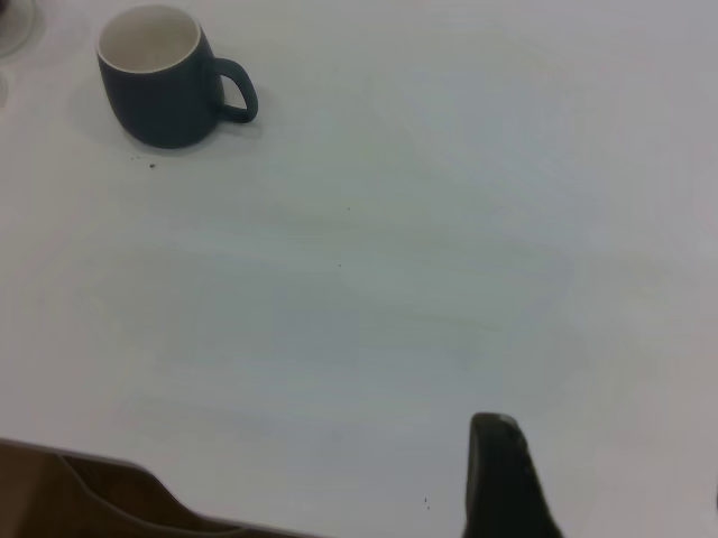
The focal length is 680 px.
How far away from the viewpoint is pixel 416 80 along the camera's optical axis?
0.620 metres

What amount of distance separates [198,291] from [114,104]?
0.555 ft

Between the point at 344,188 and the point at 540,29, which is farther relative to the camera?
the point at 540,29

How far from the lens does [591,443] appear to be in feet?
1.510

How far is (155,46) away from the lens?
526 mm

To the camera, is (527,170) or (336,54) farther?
(336,54)

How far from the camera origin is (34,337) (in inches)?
19.83

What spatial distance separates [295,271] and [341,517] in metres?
0.184

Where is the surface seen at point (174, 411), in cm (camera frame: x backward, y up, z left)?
(-47.5, -9.5, 12.4)

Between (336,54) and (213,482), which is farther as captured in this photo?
(336,54)

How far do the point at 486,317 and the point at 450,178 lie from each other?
0.423 ft

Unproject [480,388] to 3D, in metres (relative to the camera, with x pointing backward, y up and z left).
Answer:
(-0.479, -0.080, -0.090)

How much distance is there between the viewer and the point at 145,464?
458 mm

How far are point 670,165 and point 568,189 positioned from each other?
90mm

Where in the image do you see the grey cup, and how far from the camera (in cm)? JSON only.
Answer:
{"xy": [157, 95], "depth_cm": 51.8}

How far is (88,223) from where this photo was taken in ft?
1.808

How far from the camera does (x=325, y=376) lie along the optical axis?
486 mm

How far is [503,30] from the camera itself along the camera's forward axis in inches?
25.54
